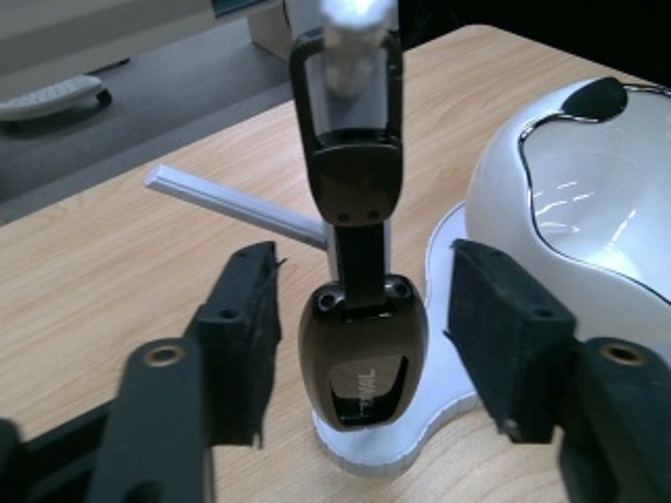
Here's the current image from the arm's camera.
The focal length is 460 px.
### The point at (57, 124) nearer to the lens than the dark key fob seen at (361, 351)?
no

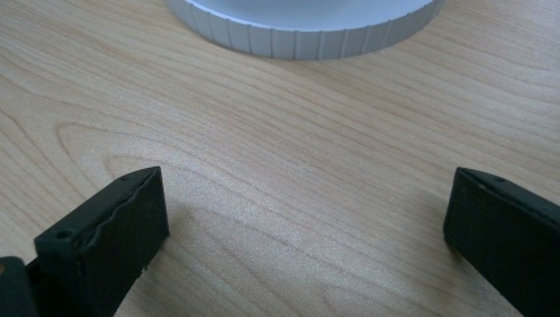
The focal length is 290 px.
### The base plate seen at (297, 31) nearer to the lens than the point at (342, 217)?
no

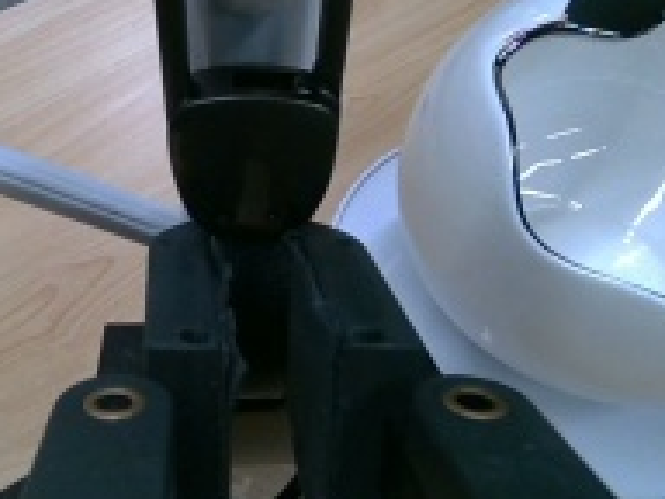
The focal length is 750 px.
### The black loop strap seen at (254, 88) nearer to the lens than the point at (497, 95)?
yes

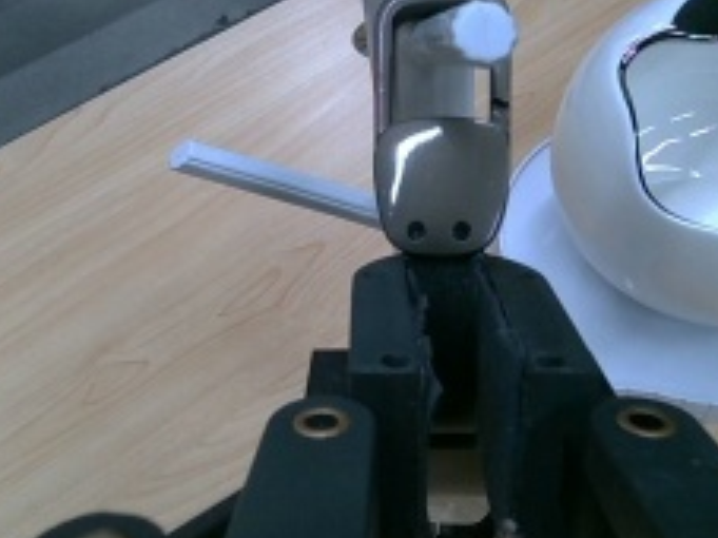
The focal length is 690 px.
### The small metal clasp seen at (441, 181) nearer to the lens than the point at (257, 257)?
yes

